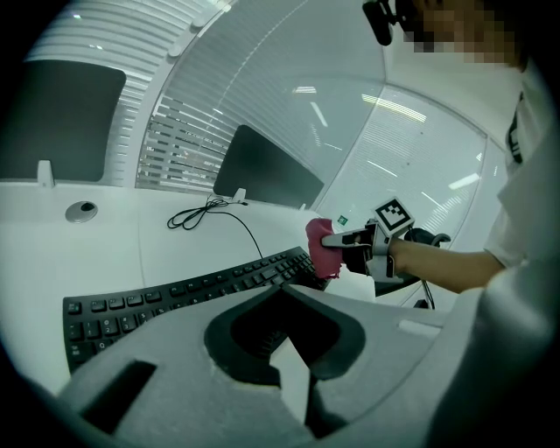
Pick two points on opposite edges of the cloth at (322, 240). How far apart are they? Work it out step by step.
Actual span ≈ 14.7 cm
Edge pixels: (319, 218), (329, 279)
Span in the image = √((329 − 319)² + (279 − 218)²) = 62 px
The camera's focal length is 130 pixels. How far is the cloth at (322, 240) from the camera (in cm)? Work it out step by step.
Depth = focal length × actual span ÷ span in the image = 130 × 14.7 ÷ 62 = 30.8 cm
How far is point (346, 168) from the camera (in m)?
1.063
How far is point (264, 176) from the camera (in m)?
0.512
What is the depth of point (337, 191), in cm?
111.8
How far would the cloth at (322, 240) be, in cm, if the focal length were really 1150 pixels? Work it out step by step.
Depth = focal length × actual span ÷ span in the image = 1150 × 14.7 ÷ 62 = 272.7 cm
